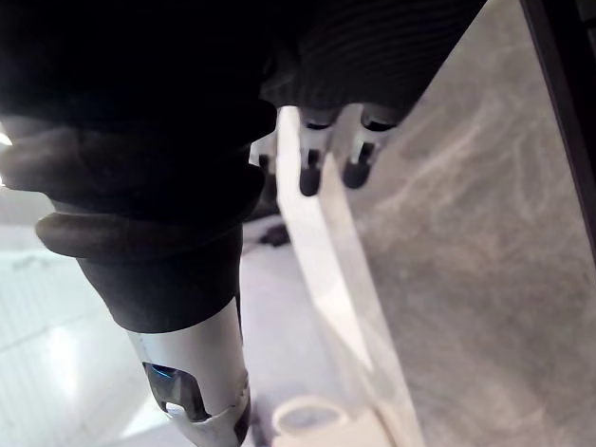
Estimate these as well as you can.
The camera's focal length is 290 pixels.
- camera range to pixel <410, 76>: 80 millimeters
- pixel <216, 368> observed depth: 73 millimeters
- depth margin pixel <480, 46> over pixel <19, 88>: 162 millimeters
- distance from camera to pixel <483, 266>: 195 millimeters
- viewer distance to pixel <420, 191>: 193 millimeters
